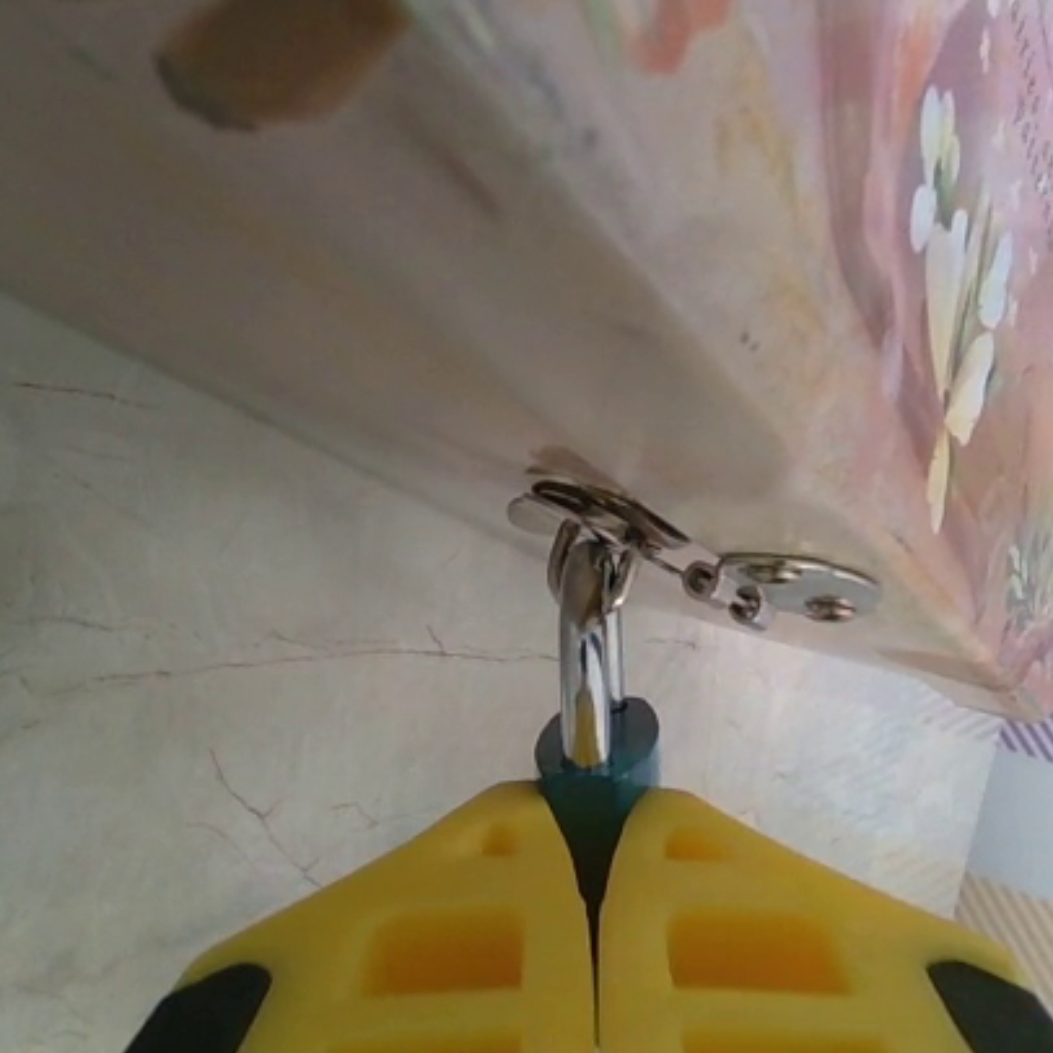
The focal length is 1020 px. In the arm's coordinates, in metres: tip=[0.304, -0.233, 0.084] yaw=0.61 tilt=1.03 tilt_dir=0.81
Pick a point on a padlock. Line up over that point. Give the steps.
Padlock: at (597, 756)
Spot straight below the gripper: (145, 681)
Offset right in the image ≈ 0.000 m
Offset up in the image ≈ 0.010 m, after correcting for the viewing angle (in raw pixels, the point is below the landing spot)
Image right, in the arm's axes = (cos(yaw), sin(yaw)) = (cos(0.61), sin(0.61)) = (0.820, 0.573)
Image up, in the arm's axes = (-sin(yaw), cos(yaw)) = (-0.573, 0.820)
Move = offset right × image right + offset up × image up = 0.000 × (0.820, 0.573) + 0.010 × (-0.573, 0.820) = (-0.006, 0.008) m
Target = tip + move = (0.304, -0.233) + (-0.006, 0.008) = (0.298, -0.225) m
Distance to move = √((-0.006)² + 0.008²) = 0.010 m
Already lined up (within 0.02 m)? 0.010 < 0.02, so yes
